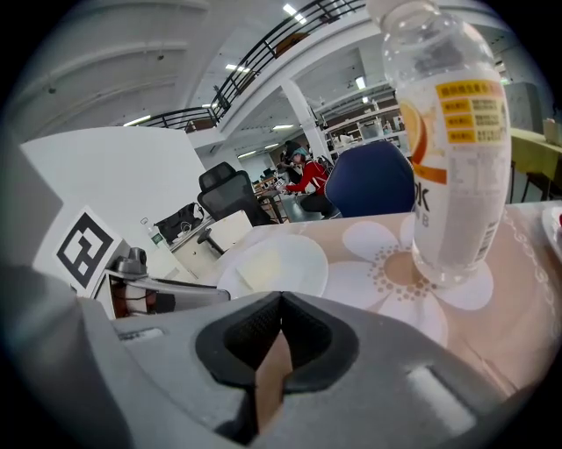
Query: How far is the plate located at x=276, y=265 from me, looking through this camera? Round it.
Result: 19 cm
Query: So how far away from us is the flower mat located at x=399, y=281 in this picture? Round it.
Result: 9 cm
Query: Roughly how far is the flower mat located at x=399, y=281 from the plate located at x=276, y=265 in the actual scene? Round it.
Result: 15 cm
